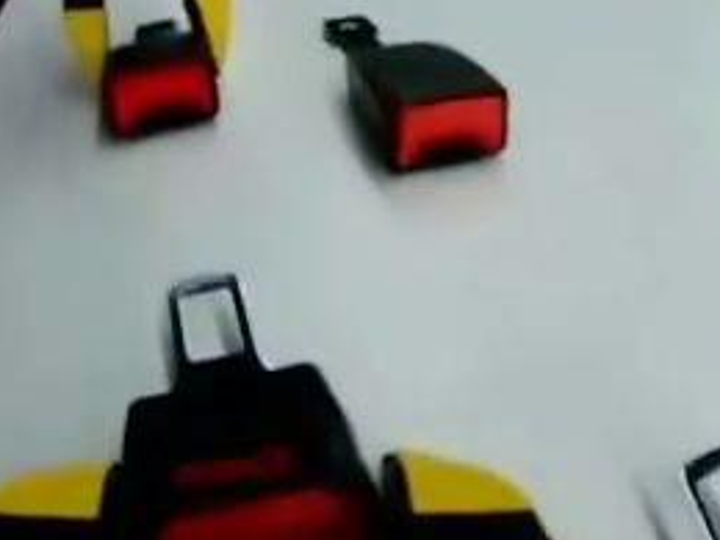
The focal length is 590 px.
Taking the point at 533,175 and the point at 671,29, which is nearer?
the point at 533,175

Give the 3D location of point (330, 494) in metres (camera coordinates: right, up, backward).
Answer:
(-0.004, -0.042, -0.105)

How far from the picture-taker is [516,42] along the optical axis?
12.42 inches

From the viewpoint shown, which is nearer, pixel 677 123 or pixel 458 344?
pixel 458 344

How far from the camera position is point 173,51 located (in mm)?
237

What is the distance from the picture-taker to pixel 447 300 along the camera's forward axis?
0.574 ft

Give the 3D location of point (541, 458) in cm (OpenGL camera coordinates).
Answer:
(4.7, -4.7, -13.7)

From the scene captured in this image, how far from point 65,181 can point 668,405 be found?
0.234 metres

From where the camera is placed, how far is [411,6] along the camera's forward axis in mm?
356

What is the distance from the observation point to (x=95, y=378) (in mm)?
150

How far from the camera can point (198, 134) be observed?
24.2 centimetres

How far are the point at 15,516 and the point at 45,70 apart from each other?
31.0 centimetres

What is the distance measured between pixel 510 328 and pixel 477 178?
0.073 meters

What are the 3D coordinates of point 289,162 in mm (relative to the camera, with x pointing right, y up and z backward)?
(-27, 43, -227)

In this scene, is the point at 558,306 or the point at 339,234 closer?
the point at 558,306

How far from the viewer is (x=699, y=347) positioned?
15.9 centimetres

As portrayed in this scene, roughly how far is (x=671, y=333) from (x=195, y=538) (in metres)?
0.146

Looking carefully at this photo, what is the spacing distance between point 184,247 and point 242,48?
17.0 cm

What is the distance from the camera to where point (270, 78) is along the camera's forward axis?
0.280 metres

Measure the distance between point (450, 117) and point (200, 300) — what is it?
0.355 feet

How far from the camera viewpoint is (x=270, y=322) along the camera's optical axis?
0.167 meters

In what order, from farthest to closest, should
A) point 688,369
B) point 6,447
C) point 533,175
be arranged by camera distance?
point 533,175, point 688,369, point 6,447

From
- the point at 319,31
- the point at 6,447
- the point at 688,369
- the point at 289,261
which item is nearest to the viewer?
the point at 6,447
